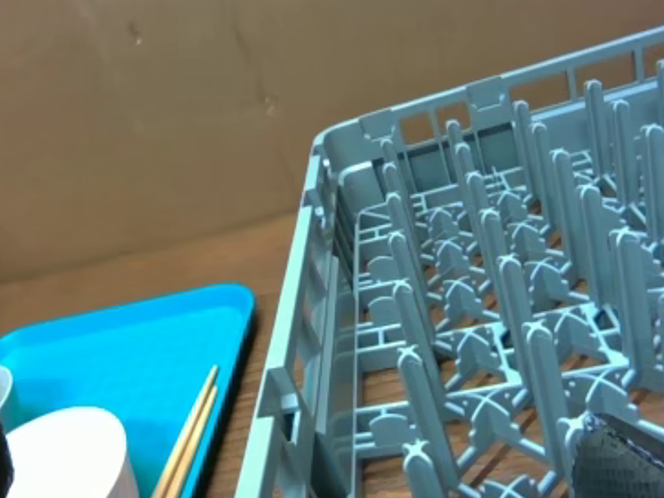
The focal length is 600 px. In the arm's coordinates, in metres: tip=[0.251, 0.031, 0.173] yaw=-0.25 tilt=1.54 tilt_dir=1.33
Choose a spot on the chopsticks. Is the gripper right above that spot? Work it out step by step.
Chopsticks: pixel (187, 451)
Where the gripper would land: below the image
Offset right in the image: about -0.131 m
Offset up in the image: about 0.199 m
Image right, in the arm's axes = (cos(yaw), sin(yaw)) = (cos(-0.25), sin(-0.25)) = (0.969, -0.247)
Image up, in the arm's axes = (-sin(yaw), cos(yaw)) = (0.247, 0.969)
Move = offset right * image right + offset up * image up = -0.131 * (0.969, -0.247) + 0.199 * (0.247, 0.969) = (-0.078, 0.225) m
New position = tip + move = (0.251, 0.031) + (-0.078, 0.225) = (0.173, 0.256) m
Length of the move = sqrt((-0.078)^2 + 0.225^2) = 0.238 m
Lined up (within 0.02 m)? 0.238 >= 0.02, so no
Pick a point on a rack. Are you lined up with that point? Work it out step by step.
Rack: pixel (588, 268)
Where the gripper would land: below the image
Offset right in the image: about 0.127 m
Offset up in the image: about 0.222 m
Image right, in the arm's axes = (cos(yaw), sin(yaw)) = (cos(-0.25), sin(-0.25)) = (0.969, -0.247)
Image up, in the arm's axes = (-sin(yaw), cos(yaw)) = (0.247, 0.969)
Move = offset right * image right + offset up * image up = 0.127 * (0.969, -0.247) + 0.222 * (0.247, 0.969) = (0.178, 0.184) m
New position = tip + move = (0.251, 0.031) + (0.178, 0.184) = (0.429, 0.215) m
Length of the move = sqrt(0.178^2 + 0.184^2) = 0.256 m
Lined up (within 0.02 m)? 0.256 >= 0.02, so no
